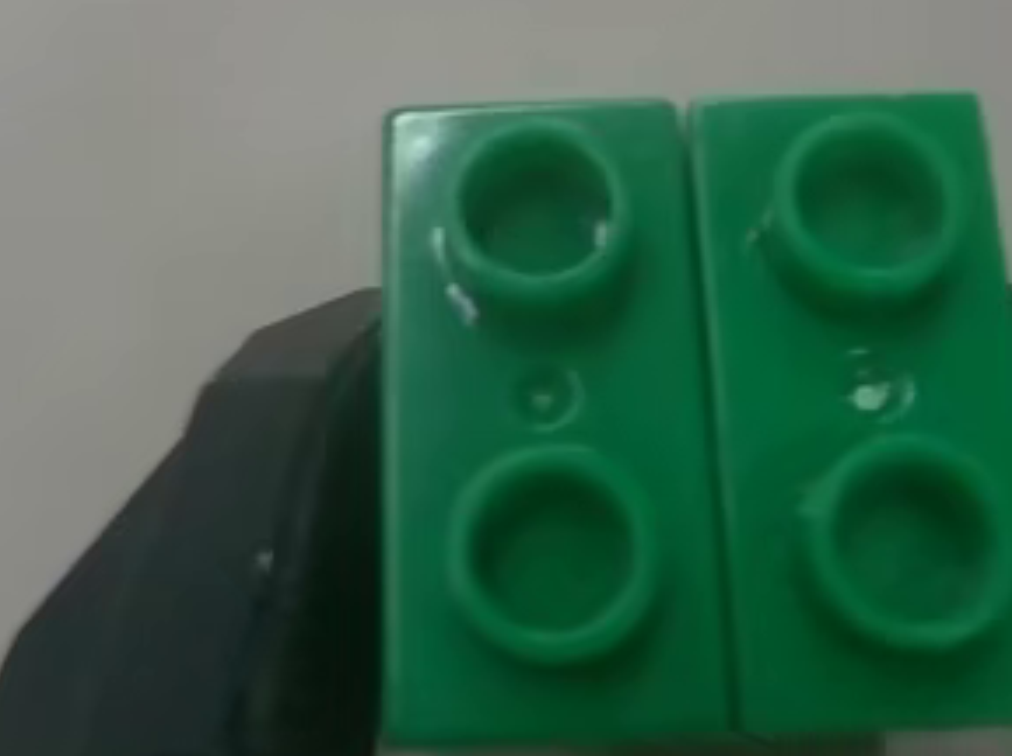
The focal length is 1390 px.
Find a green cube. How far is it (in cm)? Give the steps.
Position in the image: (887, 540)
Opposite edges: (859, 101), (910, 725)
Size in pixels = √((910 − 859)² + (725 − 101)²) = 626 px
Physical size ≈ 3.4 cm
Distance from the camera = focal length × physical size ÷ size in pixels = 1390 × 3.4 ÷ 626 = 7.5 cm
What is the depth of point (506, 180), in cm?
8.2
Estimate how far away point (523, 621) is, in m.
0.071
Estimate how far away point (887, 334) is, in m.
0.077
